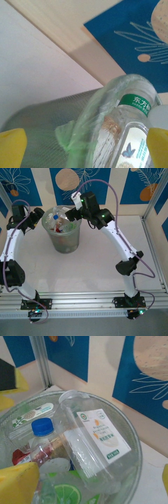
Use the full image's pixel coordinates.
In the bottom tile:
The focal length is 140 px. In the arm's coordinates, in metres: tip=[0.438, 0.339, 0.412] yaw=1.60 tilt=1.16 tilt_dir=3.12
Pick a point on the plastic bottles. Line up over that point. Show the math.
Plastic bottles: at (92, 441)
Where the gripper would land: (89, 501)
Gap right in the picture ≈ -0.002 m
Gap up in the picture ≈ 0.066 m
Picture right, in the arm's axes = (cos(yaw), sin(yaw)) = (cos(1.60), sin(1.60)) = (-0.029, 1.000)
Picture up, in the arm's axes = (-sin(yaw), cos(yaw)) = (-1.000, -0.029)
Move = gap right × picture right + gap up × picture up = -0.002 × (-0.029, 1.000) + 0.066 × (-1.000, -0.029) = (-0.066, -0.004) m
New position = tip + move = (0.438, 0.339) + (-0.066, -0.004) = (0.372, 0.335) m
Distance to move = √((-0.066)² + (-0.004)²) = 0.066 m
Lined up to begin with (within 0.02 m)? 0.066 ≥ 0.02, so no
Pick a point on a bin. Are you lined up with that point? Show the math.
Bin: at (129, 428)
Where the gripper would land: (89, 501)
Gap right in the picture ≈ 0.072 m
Gap up in the picture ≈ 0.125 m
Picture right, in the arm's axes = (cos(yaw), sin(yaw)) = (cos(1.60), sin(1.60)) = (-0.029, 1.000)
Picture up, in the arm's axes = (-sin(yaw), cos(yaw)) = (-1.000, -0.029)
Move = gap right × picture right + gap up × picture up = 0.072 × (-0.029, 1.000) + 0.125 × (-1.000, -0.029) = (-0.127, 0.068) m
New position = tip + move = (0.438, 0.339) + (-0.127, 0.068) = (0.311, 0.407) m
Distance to move = √((-0.127)² + 0.068²) = 0.144 m
Lined up (within 0.02 m)? 0.144 ≥ 0.02, so no
